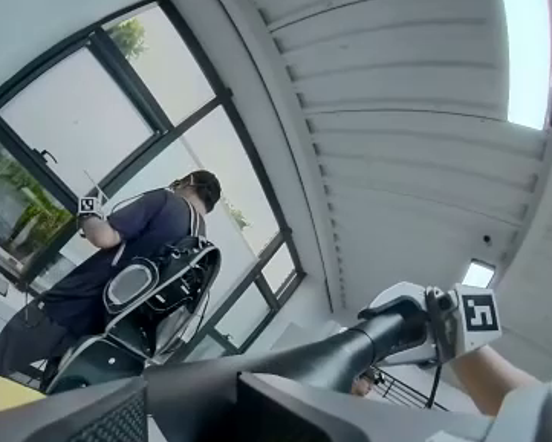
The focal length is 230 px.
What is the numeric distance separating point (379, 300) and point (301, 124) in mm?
1965

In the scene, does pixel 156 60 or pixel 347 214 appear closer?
pixel 156 60

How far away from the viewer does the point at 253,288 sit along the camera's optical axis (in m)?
2.633

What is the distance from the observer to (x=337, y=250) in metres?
3.137

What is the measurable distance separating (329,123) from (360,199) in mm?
794

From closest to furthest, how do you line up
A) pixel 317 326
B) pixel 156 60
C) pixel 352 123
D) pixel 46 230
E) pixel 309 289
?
pixel 46 230 < pixel 156 60 < pixel 352 123 < pixel 309 289 < pixel 317 326

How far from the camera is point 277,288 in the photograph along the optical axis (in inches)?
123.54

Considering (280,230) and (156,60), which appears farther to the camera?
(280,230)

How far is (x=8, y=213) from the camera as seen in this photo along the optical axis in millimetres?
796

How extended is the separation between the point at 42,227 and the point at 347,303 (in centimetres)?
422.0

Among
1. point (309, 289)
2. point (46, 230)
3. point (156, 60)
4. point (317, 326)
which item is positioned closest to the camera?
point (46, 230)

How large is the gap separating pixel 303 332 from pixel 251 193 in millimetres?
1804

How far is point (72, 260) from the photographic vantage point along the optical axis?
1.101 meters

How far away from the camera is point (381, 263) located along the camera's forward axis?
279.7cm

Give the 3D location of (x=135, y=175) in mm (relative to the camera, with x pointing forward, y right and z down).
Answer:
(1366, -912, -348)

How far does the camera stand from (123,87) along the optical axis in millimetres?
1202

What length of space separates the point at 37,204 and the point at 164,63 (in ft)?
4.313

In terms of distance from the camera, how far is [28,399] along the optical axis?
0.163m

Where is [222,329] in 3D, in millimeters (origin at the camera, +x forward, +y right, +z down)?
(2385, -551, 1227)

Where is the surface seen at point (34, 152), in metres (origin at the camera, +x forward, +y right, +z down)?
(0.830, -1.276, -0.478)

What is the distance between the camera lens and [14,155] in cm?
73.6

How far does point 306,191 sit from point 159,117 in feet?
4.944

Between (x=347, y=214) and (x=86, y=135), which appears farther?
(x=347, y=214)
